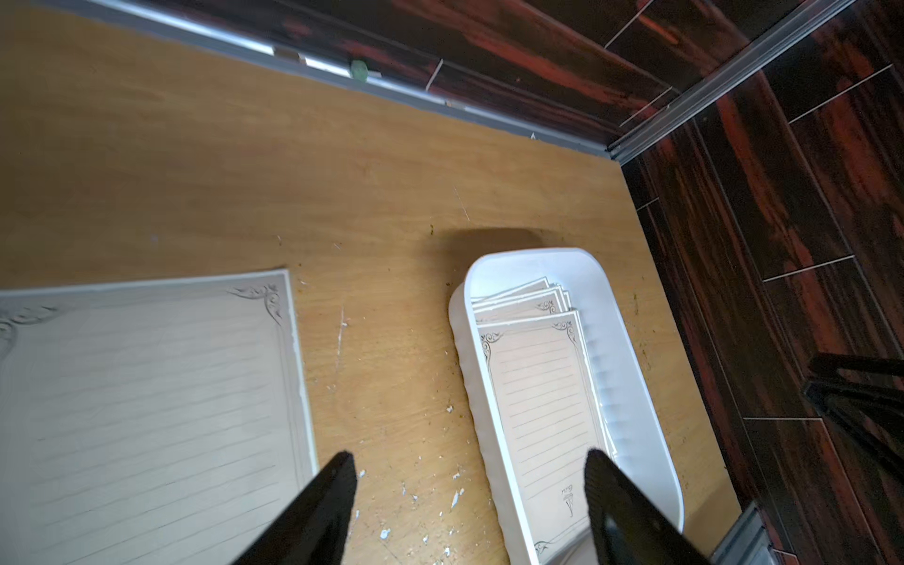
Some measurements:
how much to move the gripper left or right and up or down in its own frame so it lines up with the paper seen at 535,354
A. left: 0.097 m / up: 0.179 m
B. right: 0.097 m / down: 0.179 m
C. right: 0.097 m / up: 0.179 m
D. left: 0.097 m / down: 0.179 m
B. right: 0.097 m / down: 0.179 m
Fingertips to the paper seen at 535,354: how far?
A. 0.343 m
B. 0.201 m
A. 0.343 m
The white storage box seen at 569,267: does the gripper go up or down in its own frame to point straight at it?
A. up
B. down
B. down
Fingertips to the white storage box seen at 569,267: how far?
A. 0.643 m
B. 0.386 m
B. 0.386 m
